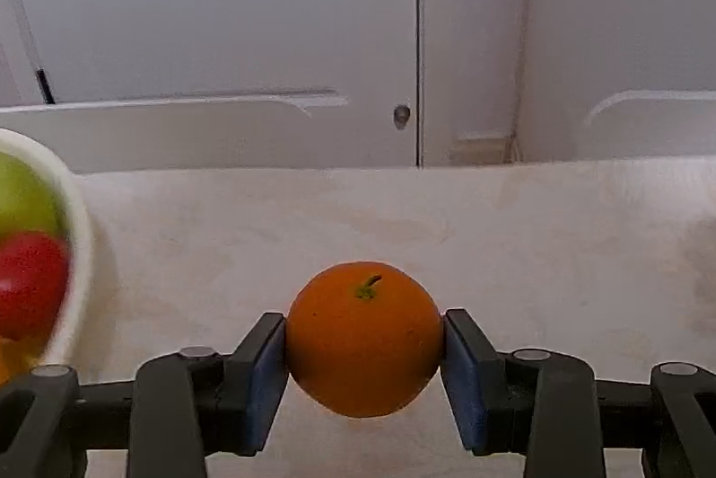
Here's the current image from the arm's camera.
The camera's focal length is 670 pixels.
what sideways direction should the small red fruit near (19, 285) move in to be centred in the image horizontally? Answer: right
The small red fruit near (19, 285) is fixed in place; which horizontal direction should the small orange near (363, 330) be shifted to reach it? Answer: left
Does the small orange near (363, 330) measure narrower than 16 mm? Answer: nope
